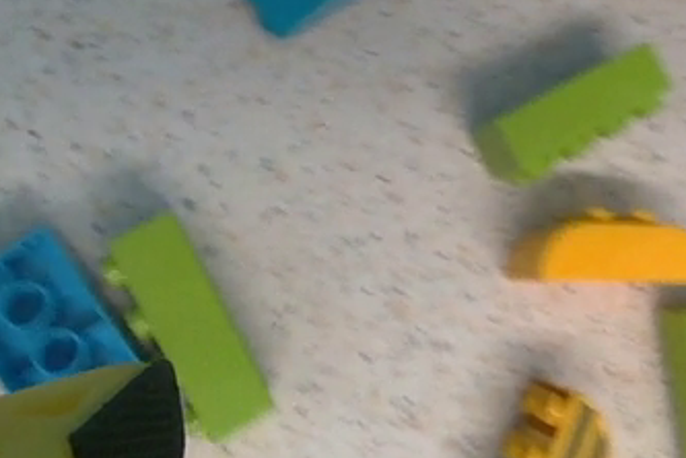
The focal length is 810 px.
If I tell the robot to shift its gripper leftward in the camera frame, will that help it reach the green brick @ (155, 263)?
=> yes
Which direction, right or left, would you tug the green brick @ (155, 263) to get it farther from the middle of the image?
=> left
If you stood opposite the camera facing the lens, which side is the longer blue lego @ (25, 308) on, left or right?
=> right
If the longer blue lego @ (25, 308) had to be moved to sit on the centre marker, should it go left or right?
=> right
